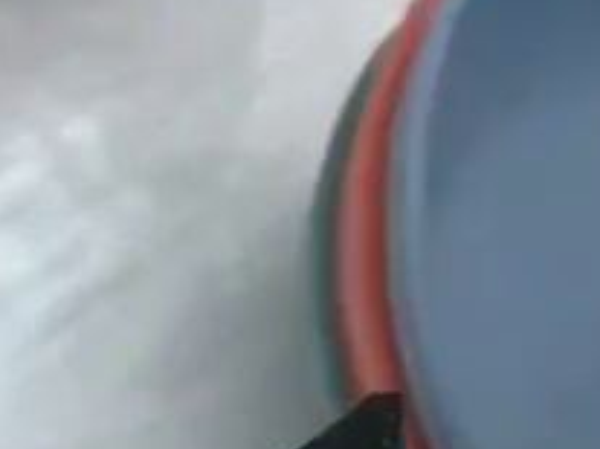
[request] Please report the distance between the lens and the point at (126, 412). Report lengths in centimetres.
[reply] around 21.4 centimetres
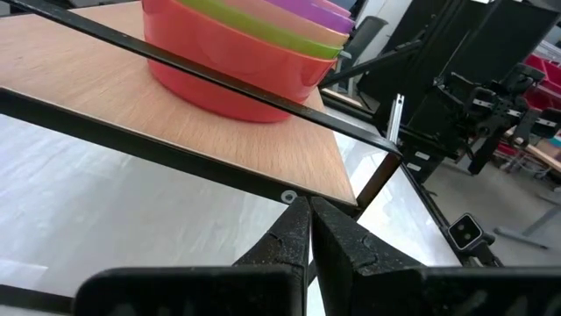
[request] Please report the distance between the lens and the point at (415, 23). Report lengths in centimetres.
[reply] around 375.5 centimetres
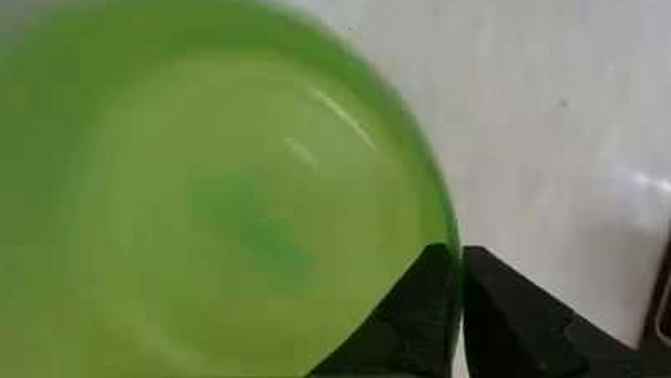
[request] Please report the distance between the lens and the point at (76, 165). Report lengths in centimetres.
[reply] around 14.6 centimetres
